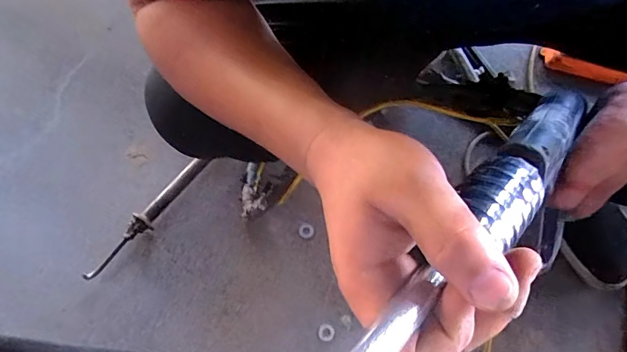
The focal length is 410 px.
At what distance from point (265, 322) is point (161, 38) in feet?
1.445

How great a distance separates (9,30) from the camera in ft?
2.651

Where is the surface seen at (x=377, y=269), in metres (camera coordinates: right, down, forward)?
(0.029, 0.043, 0.189)

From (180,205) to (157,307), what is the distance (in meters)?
0.162

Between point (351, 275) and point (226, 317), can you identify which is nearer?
point (351, 275)

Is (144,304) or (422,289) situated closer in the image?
(422,289)

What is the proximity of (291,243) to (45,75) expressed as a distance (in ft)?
1.817

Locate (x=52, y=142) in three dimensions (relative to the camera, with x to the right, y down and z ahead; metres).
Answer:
(-0.454, -0.057, 0.718)

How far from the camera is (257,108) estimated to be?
10.82 inches

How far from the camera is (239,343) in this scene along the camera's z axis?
60.0cm

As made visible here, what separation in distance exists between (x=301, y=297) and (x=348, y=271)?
460mm

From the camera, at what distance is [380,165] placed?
0.198m

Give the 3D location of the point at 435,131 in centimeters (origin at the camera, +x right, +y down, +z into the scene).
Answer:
(21.8, -7.9, 73.8)

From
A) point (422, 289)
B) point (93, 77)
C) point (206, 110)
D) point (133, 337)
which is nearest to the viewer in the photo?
point (422, 289)

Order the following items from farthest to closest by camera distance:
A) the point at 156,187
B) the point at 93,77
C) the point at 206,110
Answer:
the point at 93,77
the point at 156,187
the point at 206,110

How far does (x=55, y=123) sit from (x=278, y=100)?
2.093ft

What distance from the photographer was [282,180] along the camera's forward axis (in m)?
0.510

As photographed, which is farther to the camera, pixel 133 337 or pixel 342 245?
pixel 133 337

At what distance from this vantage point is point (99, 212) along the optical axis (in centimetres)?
67.1

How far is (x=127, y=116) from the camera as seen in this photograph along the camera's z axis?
733 mm

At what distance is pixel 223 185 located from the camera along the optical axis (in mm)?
685

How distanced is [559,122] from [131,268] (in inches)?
23.63

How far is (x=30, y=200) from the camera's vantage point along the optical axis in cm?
67.6
